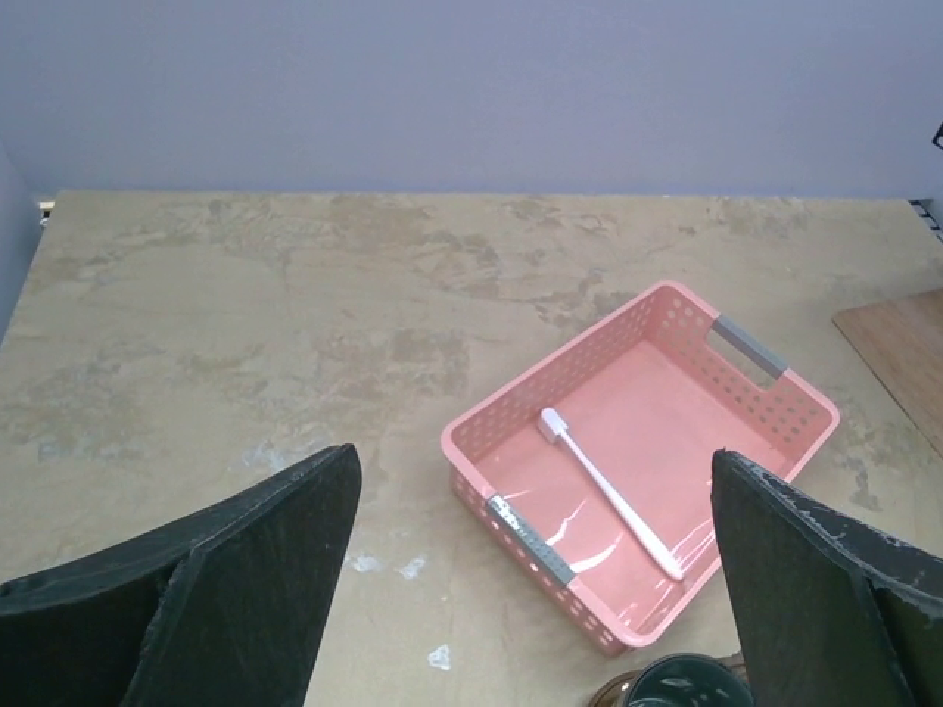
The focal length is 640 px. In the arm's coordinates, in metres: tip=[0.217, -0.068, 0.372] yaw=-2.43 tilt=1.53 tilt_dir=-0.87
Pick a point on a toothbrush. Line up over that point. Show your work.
Toothbrush: pixel (554, 430)
Spot straight below the gripper: below the image
Gap right in the image ≈ 0.060 m
Gap up in the image ≈ 0.235 m
Image right, in the arm's axes = (cos(yaw), sin(yaw)) = (cos(-2.43), sin(-2.43)) = (-0.757, -0.653)
Image up, in the arm's axes = (-sin(yaw), cos(yaw)) = (0.653, -0.757)
Move = gap right · image right + gap up · image up = 0.060 · (-0.757, -0.653) + 0.235 · (0.653, -0.757) = (0.108, -0.217) m
Goal = tip + move = (0.217, -0.068) + (0.108, -0.217) = (0.325, -0.285) m
Distance to move = √(0.108² + (-0.217)²) = 0.242 m
Lined up already (within 0.02 m)? 0.242 ≥ 0.02, so no
